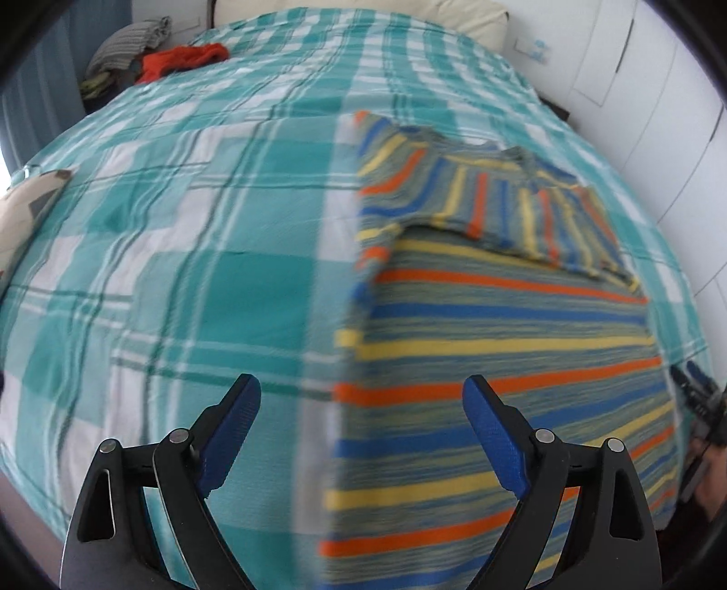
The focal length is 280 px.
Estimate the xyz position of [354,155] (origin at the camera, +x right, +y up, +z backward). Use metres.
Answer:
(-0.005, 0.142, -0.251)

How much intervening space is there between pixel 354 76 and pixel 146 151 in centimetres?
47.0

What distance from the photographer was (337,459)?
121 mm

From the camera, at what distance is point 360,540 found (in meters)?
0.099

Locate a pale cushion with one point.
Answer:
(27, 209)

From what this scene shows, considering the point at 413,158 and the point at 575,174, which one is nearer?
the point at 413,158

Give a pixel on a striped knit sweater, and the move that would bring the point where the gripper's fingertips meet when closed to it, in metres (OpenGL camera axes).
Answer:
(499, 317), offset (0.095, 0.023, -0.043)

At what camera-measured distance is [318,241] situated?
191 mm

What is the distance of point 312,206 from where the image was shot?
20.9 centimetres

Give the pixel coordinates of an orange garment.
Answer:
(182,59)

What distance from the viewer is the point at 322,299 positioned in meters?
0.168

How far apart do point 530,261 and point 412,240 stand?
0.354 feet

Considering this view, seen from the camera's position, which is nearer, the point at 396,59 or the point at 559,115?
the point at 396,59

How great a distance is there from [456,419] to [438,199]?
0.591ft

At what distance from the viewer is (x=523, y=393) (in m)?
0.147

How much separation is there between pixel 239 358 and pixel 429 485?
0.122m

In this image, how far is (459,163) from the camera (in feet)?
0.903

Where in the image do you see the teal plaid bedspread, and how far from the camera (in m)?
(204,254), 0.177 m

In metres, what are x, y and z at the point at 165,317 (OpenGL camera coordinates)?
(-0.125, -0.011, -0.150)

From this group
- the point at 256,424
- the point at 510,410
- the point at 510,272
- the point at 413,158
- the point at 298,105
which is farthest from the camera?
the point at 298,105

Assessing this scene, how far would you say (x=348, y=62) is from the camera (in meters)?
0.620
